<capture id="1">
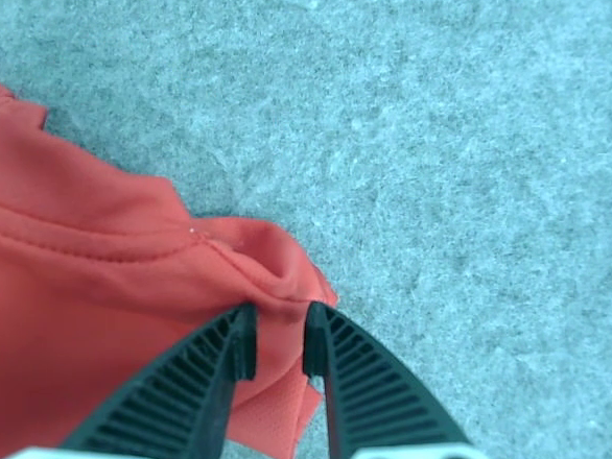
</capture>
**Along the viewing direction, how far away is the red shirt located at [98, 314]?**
5.7 in.

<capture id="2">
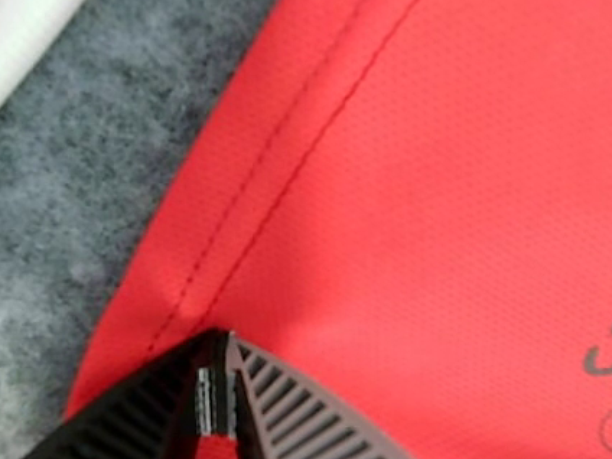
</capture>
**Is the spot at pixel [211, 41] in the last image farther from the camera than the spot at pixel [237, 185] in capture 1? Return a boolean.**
False

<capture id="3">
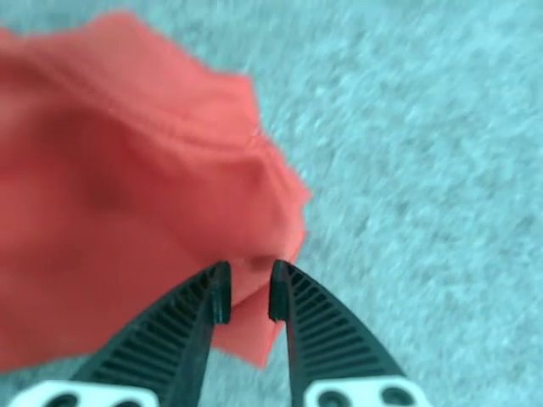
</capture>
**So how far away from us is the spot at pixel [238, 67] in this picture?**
6.7 in.

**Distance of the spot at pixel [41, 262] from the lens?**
5.9 in.

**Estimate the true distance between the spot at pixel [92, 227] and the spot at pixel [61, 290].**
1.1 in.

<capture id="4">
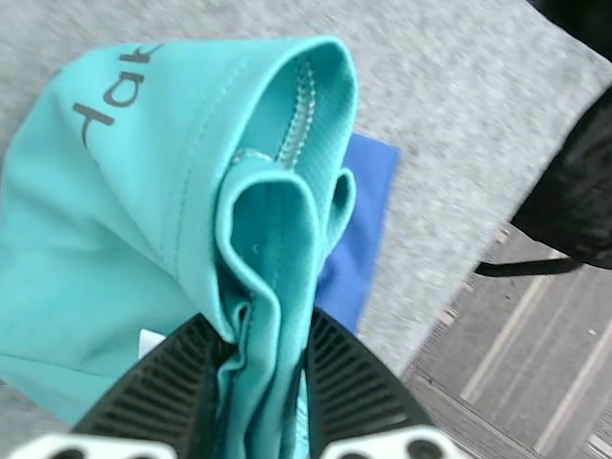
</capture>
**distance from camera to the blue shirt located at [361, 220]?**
9.9 in.

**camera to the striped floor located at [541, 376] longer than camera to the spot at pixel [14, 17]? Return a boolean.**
True

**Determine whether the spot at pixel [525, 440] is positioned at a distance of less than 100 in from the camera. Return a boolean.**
True

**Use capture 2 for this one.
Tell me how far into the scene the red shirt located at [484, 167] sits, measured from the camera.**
4.9 in.

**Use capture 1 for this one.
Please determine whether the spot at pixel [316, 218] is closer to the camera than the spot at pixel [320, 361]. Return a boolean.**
False

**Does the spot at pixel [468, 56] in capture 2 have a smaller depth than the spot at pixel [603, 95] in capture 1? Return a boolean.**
True

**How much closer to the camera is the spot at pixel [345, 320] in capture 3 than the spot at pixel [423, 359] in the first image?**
2.4 in.

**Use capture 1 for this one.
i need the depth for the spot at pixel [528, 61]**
6.6 in.

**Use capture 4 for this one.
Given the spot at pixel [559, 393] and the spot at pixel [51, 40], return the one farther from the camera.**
The spot at pixel [559, 393].

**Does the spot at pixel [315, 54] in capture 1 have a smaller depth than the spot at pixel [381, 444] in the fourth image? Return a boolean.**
False

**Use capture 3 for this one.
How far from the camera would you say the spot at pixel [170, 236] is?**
5.9 in.

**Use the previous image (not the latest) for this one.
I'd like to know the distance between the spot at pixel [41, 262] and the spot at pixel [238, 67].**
4.5 in.

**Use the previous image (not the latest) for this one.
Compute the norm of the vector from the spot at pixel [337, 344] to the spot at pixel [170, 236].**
3.3 in.

